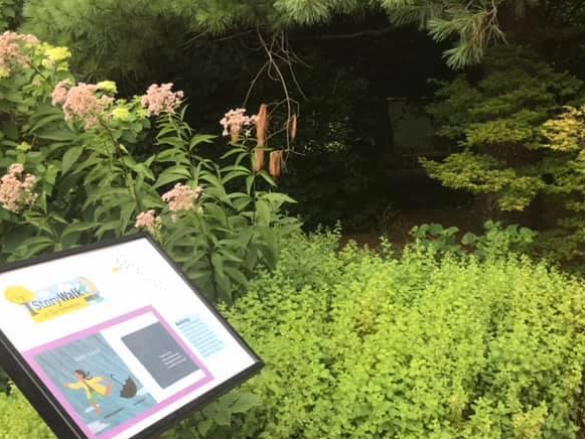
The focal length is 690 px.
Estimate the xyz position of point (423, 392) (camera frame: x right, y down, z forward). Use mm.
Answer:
(508, 670, 2650)

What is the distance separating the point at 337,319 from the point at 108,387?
5.38 feet

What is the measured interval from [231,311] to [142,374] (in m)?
1.26

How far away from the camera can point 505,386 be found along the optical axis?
295 centimetres

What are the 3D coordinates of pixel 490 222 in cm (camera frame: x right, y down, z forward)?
(151, 2, 523)

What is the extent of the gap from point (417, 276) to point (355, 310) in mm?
690

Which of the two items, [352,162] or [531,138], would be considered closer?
[531,138]

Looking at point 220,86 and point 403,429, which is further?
point 220,86

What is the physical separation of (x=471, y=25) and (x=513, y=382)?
7.13 feet

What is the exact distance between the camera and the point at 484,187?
5205 millimetres

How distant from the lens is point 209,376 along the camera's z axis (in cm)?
208

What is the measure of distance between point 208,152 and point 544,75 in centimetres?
414

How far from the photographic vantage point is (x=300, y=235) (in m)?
4.61

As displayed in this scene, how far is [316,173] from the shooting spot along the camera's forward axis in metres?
8.07

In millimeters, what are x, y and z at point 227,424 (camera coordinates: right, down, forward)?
(-228, 715, 2388)

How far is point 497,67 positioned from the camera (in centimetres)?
558

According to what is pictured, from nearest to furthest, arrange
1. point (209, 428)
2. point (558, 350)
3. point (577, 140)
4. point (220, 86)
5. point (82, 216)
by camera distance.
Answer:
point (209, 428) → point (558, 350) → point (82, 216) → point (577, 140) → point (220, 86)

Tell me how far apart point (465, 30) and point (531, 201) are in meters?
2.09

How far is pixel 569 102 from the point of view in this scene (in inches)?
213

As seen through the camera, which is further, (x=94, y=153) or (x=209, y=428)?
(x=94, y=153)

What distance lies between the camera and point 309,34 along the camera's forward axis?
796cm

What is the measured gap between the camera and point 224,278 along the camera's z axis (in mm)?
3279

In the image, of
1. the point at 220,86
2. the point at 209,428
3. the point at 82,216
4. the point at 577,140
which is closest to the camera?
the point at 209,428
